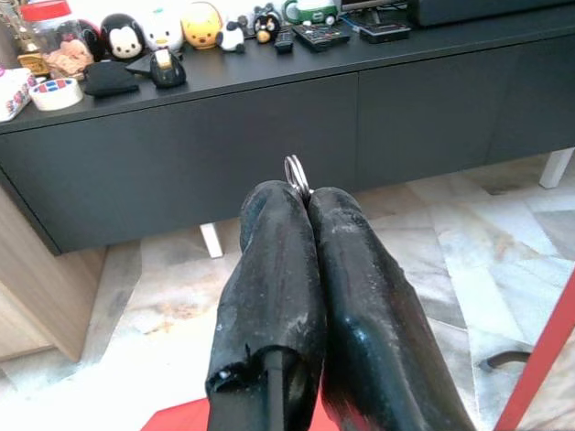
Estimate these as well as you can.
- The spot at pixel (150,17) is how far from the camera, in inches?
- 35.6 inches
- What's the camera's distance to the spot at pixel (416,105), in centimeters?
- 85.3 centimeters
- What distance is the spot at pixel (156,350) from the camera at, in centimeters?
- 92.0 centimeters
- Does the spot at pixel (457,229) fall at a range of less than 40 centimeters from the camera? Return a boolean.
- false
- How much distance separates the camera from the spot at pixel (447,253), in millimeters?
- 1049 millimeters
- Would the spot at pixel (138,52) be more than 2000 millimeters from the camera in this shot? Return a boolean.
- false
